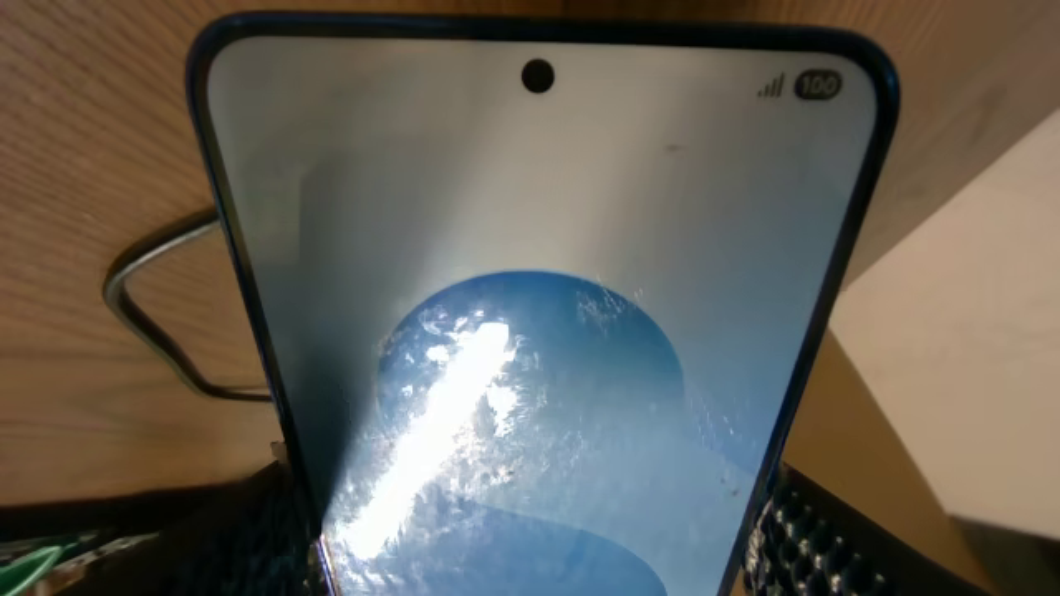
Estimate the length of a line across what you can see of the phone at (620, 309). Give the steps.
Real span ≈ 7.5 cm
Opposite edges: (246, 302), (827, 313)
Span in the image = √((827 - 246)² + (313 - 302)²) = 581 px
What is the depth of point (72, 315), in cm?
17.8
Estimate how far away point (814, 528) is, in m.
0.08
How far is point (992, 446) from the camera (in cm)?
62.2
